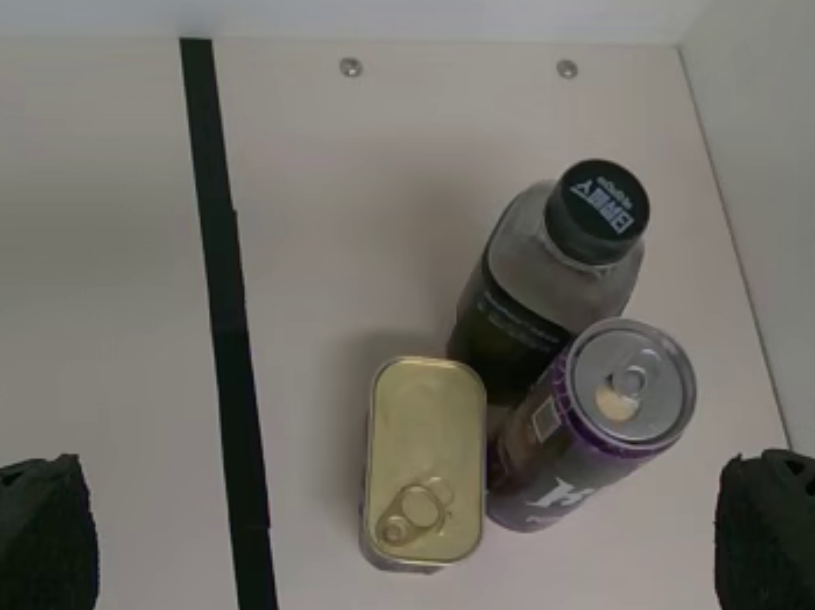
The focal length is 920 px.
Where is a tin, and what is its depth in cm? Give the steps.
Position in the image: (424, 462)
Edges: (421, 569), (430, 358)
Size in the image = √((430 − 421)² + (569 − 358)²) = 211 px
Actual size ≈ 10.3 cm
Depth = focal length × actual size ÷ size in the image = 920 × 10.3 ÷ 211 = 44.9 cm
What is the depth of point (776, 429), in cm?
54.2
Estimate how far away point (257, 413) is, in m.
0.471
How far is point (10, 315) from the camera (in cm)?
45.7
